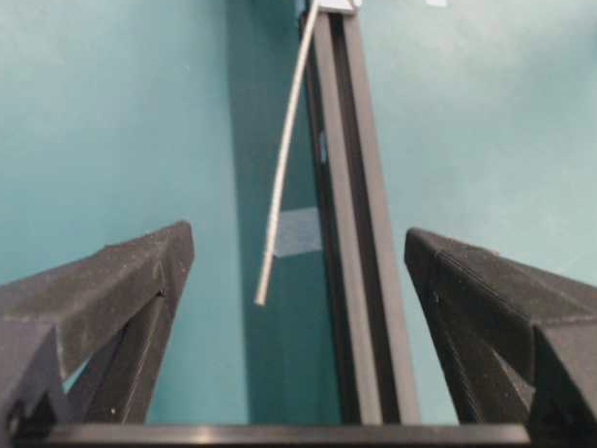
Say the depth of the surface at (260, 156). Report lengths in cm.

24.9 centimeters

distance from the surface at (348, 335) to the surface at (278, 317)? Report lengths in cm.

3.8 centimeters

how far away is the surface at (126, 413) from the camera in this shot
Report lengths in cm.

12.2 centimeters

